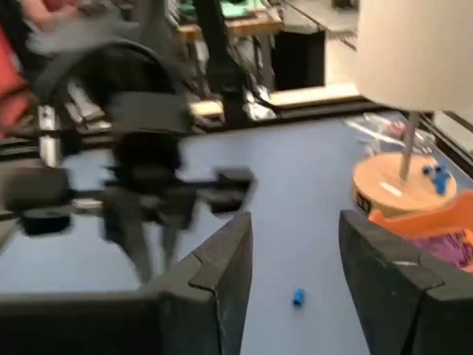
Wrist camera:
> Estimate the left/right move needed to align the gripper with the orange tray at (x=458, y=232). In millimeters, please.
Best guess: 234 mm right.
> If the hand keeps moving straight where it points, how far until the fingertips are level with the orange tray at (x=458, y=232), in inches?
It's 10 in.
